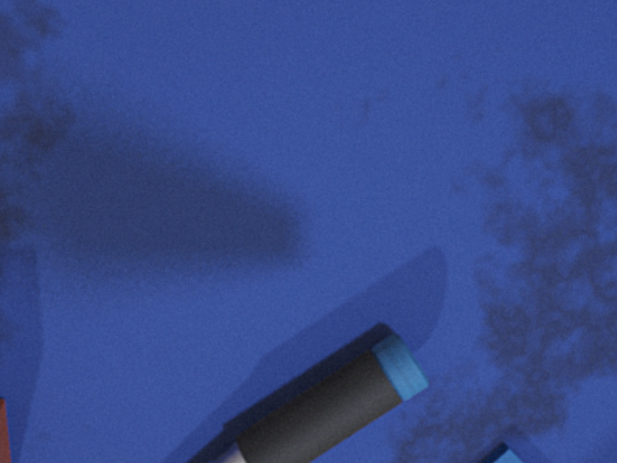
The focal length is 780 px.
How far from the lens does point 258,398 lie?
0.228 m

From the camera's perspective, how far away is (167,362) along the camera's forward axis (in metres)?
0.221

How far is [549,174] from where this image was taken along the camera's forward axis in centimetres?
22.6

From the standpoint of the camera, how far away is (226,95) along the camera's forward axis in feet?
0.674

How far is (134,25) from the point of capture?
0.198 meters

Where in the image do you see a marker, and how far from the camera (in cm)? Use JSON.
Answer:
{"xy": [300, 431], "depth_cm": 21.4}

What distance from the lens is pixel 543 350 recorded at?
24.0 centimetres
